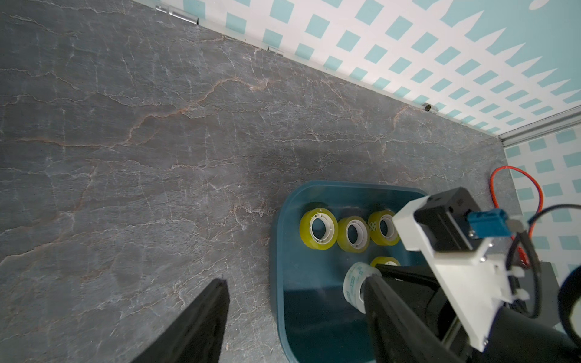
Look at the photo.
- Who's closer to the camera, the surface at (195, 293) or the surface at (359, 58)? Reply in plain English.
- The surface at (195, 293), I think.
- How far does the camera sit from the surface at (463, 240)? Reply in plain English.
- It's 12.8 cm away.
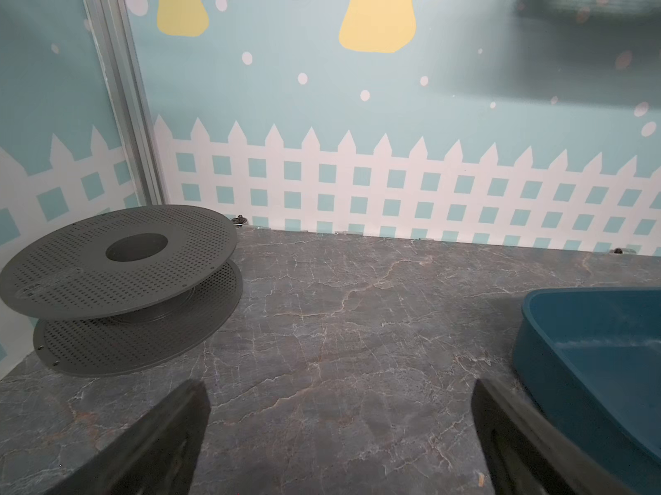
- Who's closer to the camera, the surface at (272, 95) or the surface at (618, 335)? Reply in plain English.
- The surface at (618, 335), I think.
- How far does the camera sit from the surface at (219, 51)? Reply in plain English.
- It's 39.7 cm away.
